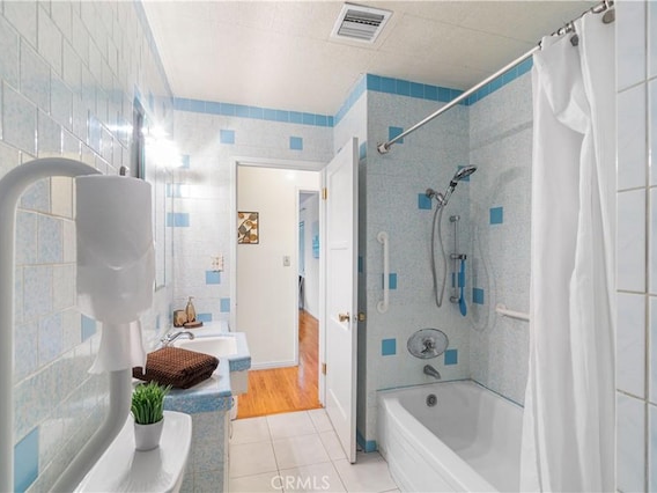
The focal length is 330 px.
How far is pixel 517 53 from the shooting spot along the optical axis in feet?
6.26

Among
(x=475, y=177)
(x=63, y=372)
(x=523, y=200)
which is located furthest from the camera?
(x=475, y=177)

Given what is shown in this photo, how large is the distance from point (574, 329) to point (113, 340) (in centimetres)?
97

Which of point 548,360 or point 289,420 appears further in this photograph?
point 289,420

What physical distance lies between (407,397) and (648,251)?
1.84 m

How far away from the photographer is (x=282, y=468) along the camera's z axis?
6.36 ft

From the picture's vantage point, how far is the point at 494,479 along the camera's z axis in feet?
5.78

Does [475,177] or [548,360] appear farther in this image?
[475,177]

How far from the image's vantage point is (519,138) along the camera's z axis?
189 centimetres

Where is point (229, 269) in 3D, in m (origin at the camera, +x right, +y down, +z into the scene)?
(-0.77, 0.18, 2.59)

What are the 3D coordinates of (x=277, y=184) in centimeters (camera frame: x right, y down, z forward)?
(-56, -67, 359)

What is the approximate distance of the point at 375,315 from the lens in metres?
2.10

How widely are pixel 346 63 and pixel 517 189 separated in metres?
1.26

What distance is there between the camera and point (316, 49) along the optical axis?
1.87 metres

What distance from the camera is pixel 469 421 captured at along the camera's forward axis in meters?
2.09

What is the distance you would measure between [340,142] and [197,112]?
111 cm

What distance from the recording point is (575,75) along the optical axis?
2.96ft

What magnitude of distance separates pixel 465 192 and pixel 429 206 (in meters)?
0.30

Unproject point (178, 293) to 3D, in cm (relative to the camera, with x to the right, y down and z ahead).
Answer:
(-112, 35, 248)

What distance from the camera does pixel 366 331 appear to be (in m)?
2.11

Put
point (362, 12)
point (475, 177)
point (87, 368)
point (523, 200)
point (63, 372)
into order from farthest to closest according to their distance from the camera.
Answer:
point (475, 177) > point (523, 200) > point (362, 12) > point (87, 368) > point (63, 372)

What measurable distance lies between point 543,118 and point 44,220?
1.30 m

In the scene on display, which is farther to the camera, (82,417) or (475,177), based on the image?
(475,177)
